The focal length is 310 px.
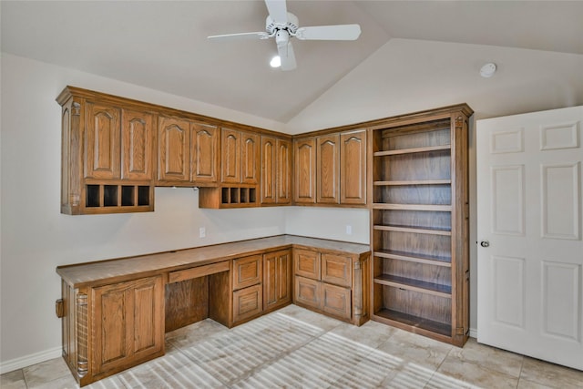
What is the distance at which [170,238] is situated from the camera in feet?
11.5

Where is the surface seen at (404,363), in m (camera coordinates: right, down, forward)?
(1.01, 1.53, 2.75)

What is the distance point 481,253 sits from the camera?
10.1 ft

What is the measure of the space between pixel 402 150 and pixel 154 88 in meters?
2.83

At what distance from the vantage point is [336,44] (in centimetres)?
342

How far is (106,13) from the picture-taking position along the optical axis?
95.3 inches

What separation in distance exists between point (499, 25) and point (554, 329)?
8.85ft

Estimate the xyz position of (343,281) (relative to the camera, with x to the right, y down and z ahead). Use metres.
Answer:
(0.63, 1.04, 3.65)

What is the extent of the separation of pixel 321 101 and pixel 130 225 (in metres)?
3.02

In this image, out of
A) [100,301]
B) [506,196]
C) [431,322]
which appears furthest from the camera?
[431,322]

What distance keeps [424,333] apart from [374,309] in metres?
0.60

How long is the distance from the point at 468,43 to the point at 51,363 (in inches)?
198

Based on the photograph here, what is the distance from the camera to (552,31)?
2.45 m

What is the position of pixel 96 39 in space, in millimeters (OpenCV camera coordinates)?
(-1678, -1330, 2623)

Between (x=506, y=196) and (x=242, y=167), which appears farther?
(x=242, y=167)

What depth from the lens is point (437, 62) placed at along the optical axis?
11.2 ft

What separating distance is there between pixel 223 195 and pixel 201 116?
97cm

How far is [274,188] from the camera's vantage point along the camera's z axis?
428 centimetres

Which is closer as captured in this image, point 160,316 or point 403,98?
point 160,316

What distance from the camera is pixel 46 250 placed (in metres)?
2.73

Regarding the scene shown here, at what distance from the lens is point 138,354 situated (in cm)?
271

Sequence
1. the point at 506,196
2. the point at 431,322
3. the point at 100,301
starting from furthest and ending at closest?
the point at 431,322 → the point at 506,196 → the point at 100,301
